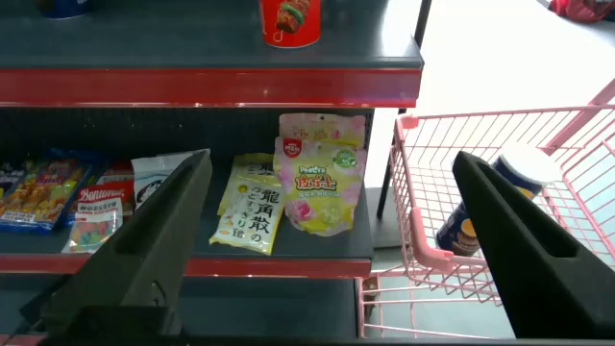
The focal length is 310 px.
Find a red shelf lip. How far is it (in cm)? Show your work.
Position in the image: (368, 87)
Endpoints: (210, 68), (210, 106)
Span in the image = 106 − 68 = 38 px
Physical span ≈ 3.9 cm
Depth = focal length × physical span ÷ span in the image = 310 × 3.9 ÷ 38 = 31.8 cm
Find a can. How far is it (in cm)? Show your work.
Position in the image: (289, 15)
Endpoints: (261, 24), (319, 24)
Span in the image = 319 − 261 = 58 px
Physical span ≈ 6.3 cm
Depth = focal length × physical span ÷ span in the image = 310 × 6.3 ÷ 58 = 33.7 cm
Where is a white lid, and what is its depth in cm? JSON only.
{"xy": [526, 160], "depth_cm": 39.6}
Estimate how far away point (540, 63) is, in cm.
221.9
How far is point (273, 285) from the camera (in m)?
1.004
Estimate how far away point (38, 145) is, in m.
0.830
